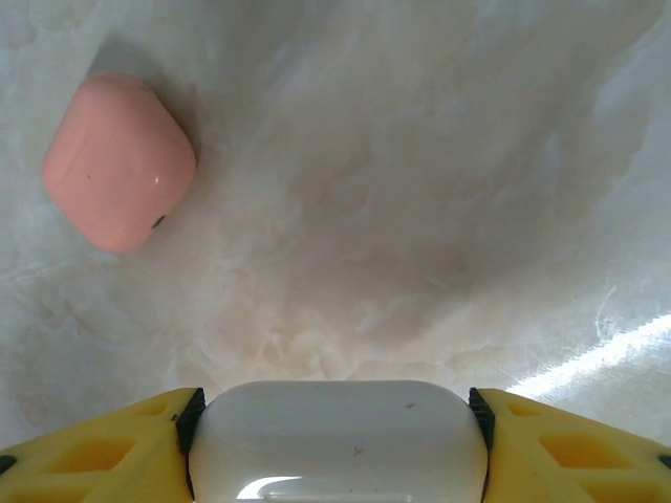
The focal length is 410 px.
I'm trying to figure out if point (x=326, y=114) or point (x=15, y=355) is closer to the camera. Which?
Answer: point (x=326, y=114)
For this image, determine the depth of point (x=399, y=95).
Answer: 10.6 centimeters
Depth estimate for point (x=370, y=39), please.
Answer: 10.4 centimeters
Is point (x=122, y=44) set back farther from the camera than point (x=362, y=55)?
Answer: yes
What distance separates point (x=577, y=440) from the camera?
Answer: 7.0 centimeters
